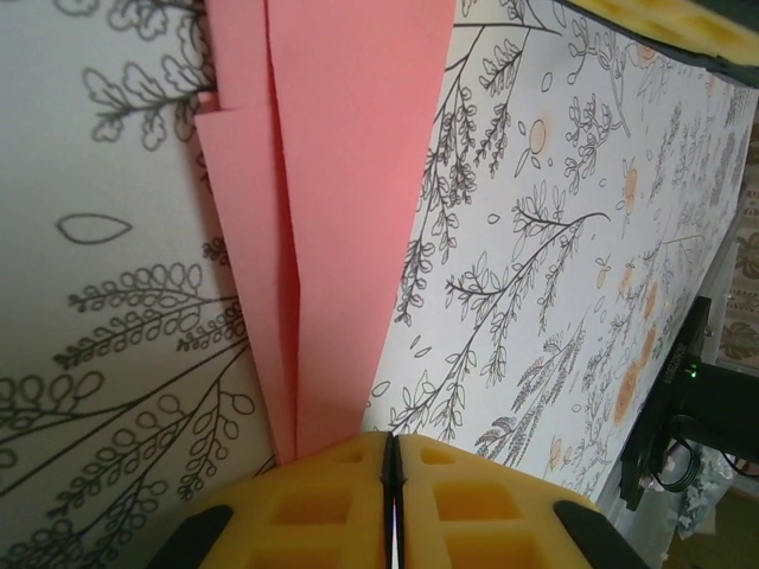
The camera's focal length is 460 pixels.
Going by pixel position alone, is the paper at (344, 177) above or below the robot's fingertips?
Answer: above
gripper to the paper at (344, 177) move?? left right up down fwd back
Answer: 0.3 in to the left, 2.2 in up, 0.1 in forward
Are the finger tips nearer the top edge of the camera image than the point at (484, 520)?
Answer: yes
